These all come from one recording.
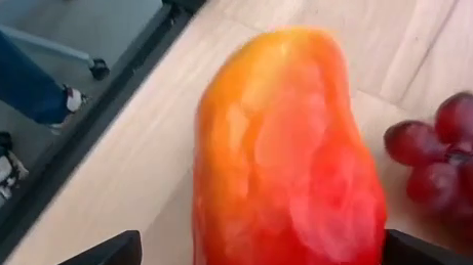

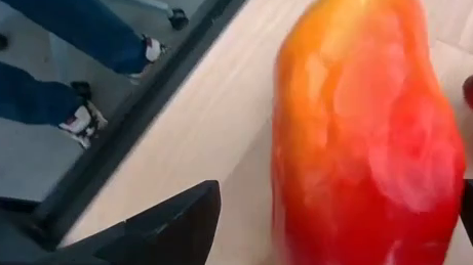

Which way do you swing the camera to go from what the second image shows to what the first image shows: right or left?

right

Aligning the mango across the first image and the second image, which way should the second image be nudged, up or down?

down

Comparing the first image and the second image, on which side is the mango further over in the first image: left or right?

left

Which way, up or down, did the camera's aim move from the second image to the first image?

up

